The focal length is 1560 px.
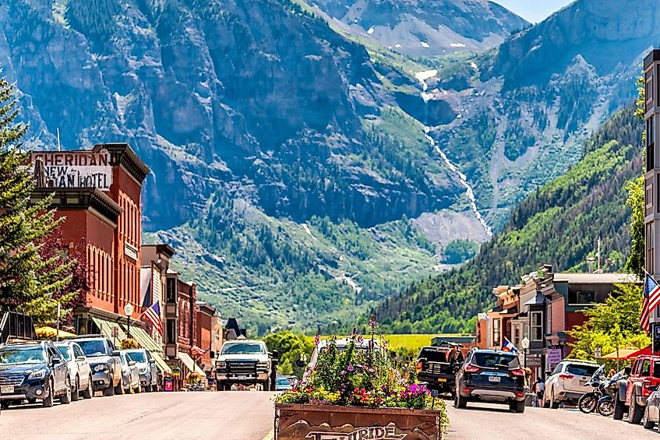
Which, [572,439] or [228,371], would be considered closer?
[572,439]

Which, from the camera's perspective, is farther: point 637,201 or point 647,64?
point 637,201

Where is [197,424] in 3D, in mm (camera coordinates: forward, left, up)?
(34743, 2917, -4500)

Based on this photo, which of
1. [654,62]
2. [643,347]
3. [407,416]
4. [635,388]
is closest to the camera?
[407,416]

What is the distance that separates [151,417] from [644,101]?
39379mm

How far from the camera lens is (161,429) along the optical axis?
1274 inches

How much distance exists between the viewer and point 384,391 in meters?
20.0

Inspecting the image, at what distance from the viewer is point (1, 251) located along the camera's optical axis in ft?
227

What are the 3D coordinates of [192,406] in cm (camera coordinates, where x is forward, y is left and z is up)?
(4481, 392, -532)

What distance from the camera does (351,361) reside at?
20099 mm

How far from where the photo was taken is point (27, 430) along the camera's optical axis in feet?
106

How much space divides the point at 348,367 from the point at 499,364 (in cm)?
2818

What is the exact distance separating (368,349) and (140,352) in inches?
1831

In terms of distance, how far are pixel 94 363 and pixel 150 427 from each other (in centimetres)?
2100

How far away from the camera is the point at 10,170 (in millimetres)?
72598

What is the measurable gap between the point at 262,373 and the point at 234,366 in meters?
1.21

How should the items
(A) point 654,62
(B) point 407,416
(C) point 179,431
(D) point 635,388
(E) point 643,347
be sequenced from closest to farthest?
(B) point 407,416
(C) point 179,431
(D) point 635,388
(A) point 654,62
(E) point 643,347

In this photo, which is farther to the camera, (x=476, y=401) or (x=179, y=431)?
(x=476, y=401)

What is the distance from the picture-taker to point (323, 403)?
1978 centimetres

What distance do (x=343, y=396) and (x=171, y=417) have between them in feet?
61.7

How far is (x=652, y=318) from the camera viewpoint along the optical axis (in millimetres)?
59425

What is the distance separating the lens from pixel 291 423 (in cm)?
2007

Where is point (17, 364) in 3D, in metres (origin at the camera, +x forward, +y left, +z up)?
(43.69, 8.63, -3.98)
